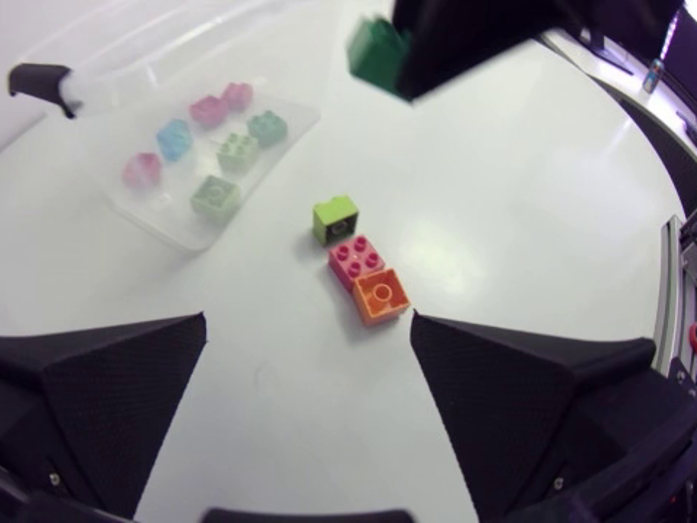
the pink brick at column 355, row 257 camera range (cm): 24.8
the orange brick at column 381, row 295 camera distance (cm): 24.2
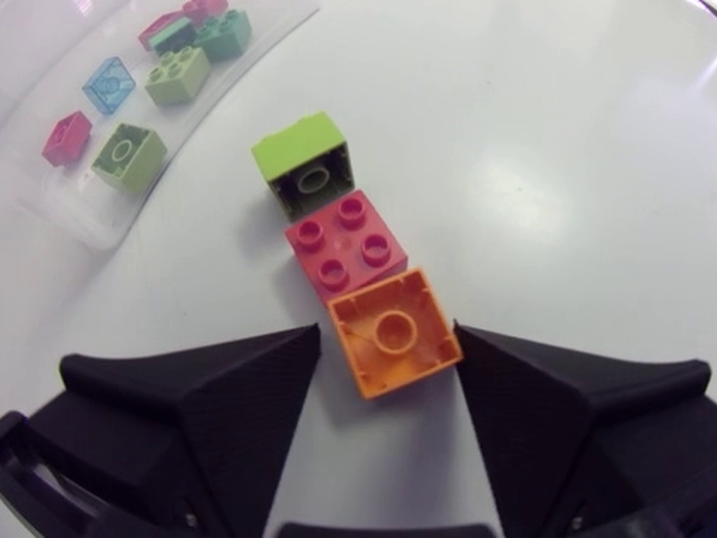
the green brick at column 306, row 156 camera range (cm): 11.2
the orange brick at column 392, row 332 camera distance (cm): 10.2
